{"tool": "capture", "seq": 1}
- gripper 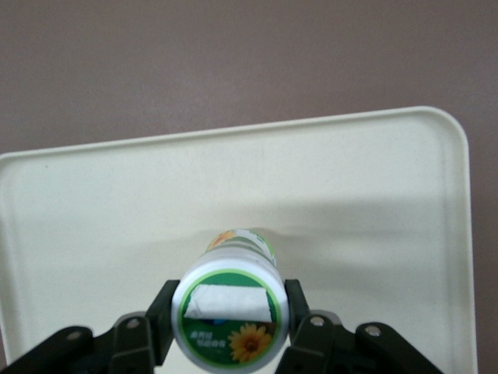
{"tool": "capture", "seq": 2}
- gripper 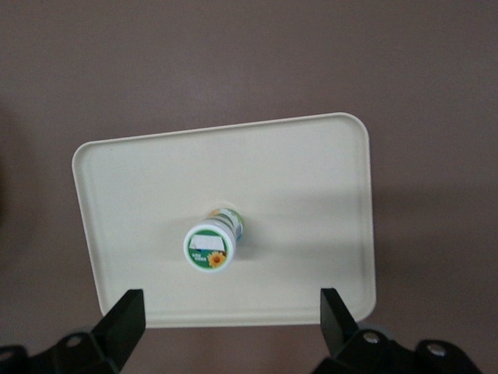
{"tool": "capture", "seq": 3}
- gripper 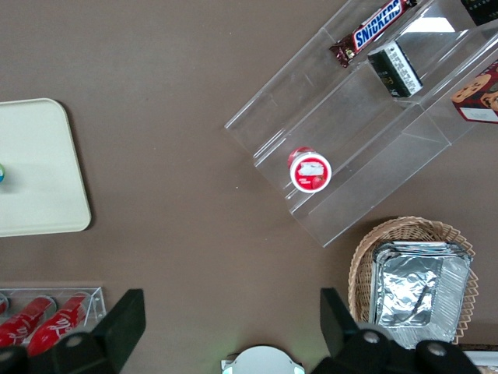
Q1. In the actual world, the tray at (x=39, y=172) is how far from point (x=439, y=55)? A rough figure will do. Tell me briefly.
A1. Roughly 0.77 m in a straight line.

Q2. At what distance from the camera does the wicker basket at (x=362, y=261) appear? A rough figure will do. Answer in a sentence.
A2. The camera is 0.59 m from the wicker basket at (x=362, y=261).

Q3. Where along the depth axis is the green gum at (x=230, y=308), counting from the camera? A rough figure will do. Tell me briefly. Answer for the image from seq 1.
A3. Depth: 0.13 m.

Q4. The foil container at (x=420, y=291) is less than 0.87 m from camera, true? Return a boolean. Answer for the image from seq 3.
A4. true

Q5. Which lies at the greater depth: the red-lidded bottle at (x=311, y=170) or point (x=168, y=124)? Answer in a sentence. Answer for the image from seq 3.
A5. I'd go with point (x=168, y=124).

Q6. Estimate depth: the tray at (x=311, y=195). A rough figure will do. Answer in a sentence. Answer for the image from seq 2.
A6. The depth is 0.38 m.

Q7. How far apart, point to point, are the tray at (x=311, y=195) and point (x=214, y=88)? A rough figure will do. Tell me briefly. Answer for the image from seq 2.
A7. Straight line: 0.18 m.

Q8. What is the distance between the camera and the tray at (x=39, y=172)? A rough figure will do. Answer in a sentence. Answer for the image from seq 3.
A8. I'd say 0.59 m.

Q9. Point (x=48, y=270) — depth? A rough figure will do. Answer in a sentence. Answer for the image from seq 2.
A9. The camera is 0.44 m from point (x=48, y=270).

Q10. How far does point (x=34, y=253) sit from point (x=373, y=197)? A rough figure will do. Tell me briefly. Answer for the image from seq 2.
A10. Best guess: 0.49 m.

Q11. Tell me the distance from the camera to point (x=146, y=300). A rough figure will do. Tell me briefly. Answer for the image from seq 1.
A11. Close to 0.25 m.

